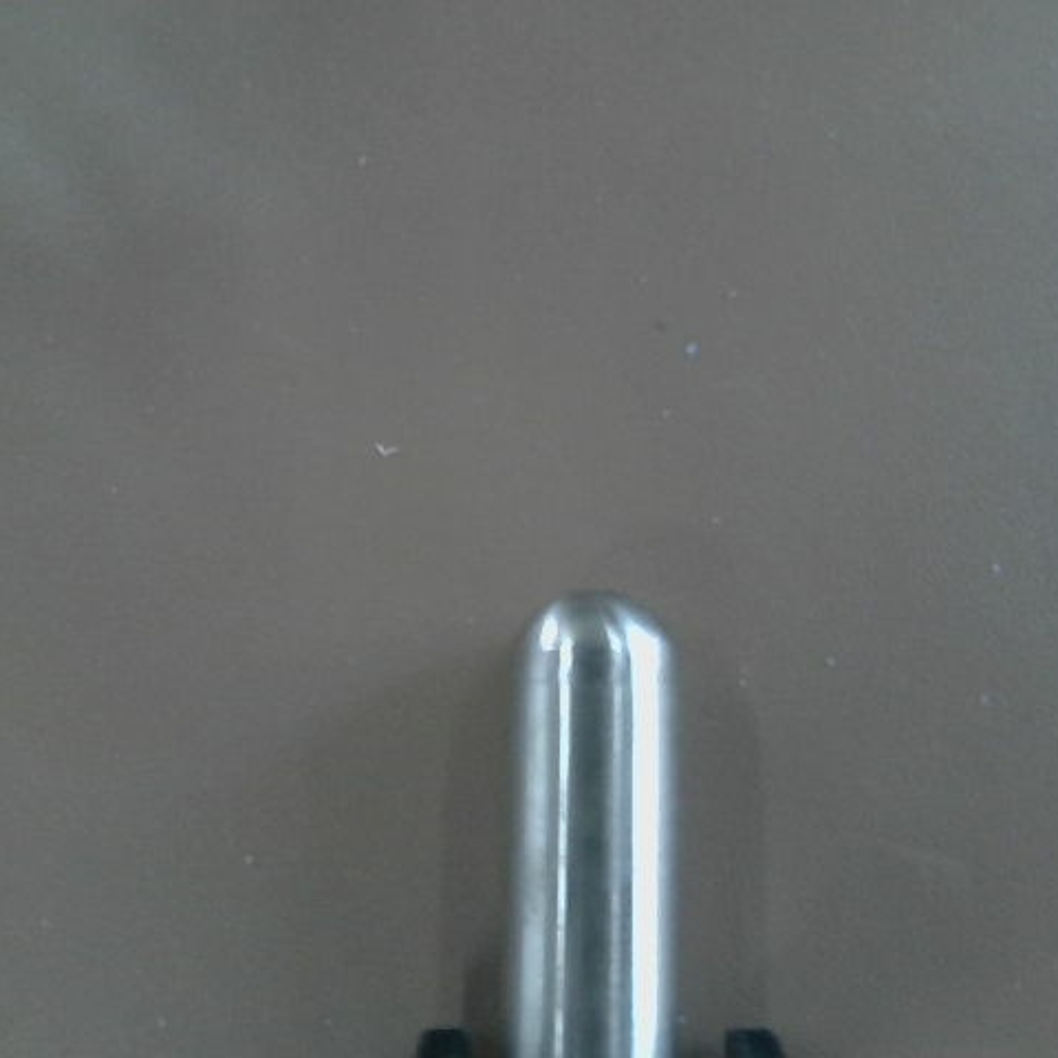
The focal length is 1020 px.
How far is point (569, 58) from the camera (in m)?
0.169
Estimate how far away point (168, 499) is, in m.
0.167
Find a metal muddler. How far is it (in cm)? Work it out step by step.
Position in the image: (596, 695)
Endpoints: (516, 825), (673, 826)
Apparent size = sqrt((673 - 516)^2 + (826 - 825)^2) = 157 px
Real size ≈ 2.4 cm
Distance from the camera = focal length * real size / apparent size = 1020 * 2.4 / 157 = 15.6 cm
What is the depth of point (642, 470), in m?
0.162
